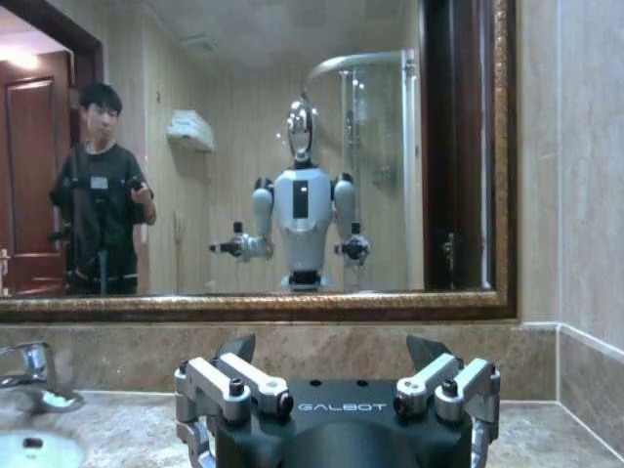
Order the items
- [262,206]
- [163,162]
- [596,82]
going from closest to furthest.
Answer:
1. [596,82]
2. [262,206]
3. [163,162]

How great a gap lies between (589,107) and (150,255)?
2394 mm

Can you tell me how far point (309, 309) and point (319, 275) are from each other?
687 millimetres

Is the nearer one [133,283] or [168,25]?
[133,283]

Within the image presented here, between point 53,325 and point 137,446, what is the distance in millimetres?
551

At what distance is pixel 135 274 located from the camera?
71.52 inches

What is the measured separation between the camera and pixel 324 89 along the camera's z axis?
2.651 metres

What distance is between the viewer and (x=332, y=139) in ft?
8.917

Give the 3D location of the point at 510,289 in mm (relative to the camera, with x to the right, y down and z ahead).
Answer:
(461, 97, 729)

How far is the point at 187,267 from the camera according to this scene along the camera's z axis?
277.1cm

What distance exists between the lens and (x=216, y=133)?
3.171 meters

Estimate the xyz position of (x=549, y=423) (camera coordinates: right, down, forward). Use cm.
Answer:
(51.8, 31.0, 67.7)

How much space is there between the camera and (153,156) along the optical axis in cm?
235.2

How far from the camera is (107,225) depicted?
5.544 ft

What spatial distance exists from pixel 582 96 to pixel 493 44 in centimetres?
19.8

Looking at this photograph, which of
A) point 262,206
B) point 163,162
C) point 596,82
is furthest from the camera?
point 163,162

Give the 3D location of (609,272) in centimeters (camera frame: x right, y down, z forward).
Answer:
(57.4, 5.5, 60.2)

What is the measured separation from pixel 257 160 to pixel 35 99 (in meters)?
1.640

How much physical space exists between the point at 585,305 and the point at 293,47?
2.667 metres

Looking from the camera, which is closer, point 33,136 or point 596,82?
point 596,82

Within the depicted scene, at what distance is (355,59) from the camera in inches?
94.48

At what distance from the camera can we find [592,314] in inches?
25.45

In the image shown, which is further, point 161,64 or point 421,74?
point 161,64
